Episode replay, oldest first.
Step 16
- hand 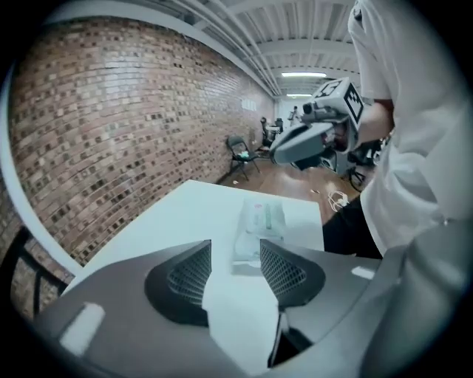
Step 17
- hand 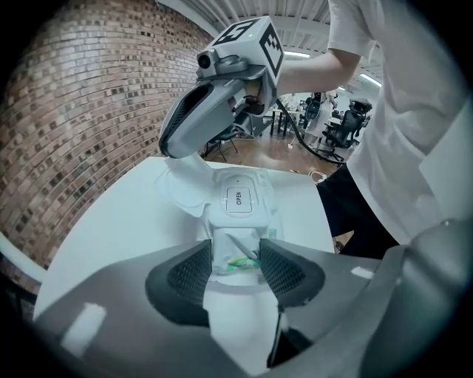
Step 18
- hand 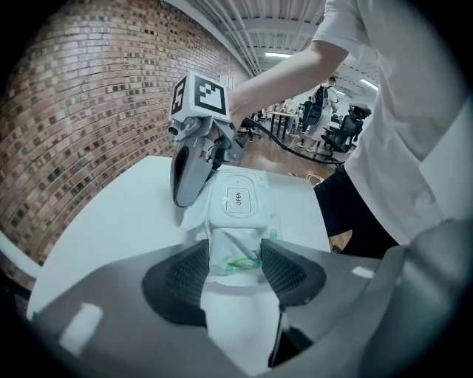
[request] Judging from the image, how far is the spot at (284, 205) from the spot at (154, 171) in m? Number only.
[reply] 0.369
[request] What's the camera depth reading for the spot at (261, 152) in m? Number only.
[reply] 2.344
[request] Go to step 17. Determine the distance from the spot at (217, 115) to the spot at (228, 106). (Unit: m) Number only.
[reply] 0.015
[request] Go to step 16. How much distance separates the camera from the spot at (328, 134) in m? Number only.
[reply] 0.117
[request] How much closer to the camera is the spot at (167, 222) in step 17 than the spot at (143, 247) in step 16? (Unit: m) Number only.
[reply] 0.060
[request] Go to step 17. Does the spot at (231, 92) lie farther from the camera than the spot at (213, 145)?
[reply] nope
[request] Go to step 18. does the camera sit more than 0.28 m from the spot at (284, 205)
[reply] nope
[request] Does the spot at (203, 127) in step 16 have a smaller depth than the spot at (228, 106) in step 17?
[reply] nope
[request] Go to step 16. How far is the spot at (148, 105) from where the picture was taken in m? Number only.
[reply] 0.702
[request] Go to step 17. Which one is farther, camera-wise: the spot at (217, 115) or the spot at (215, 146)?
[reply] spot at (215, 146)
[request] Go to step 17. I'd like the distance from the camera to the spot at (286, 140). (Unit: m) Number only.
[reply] 2.953
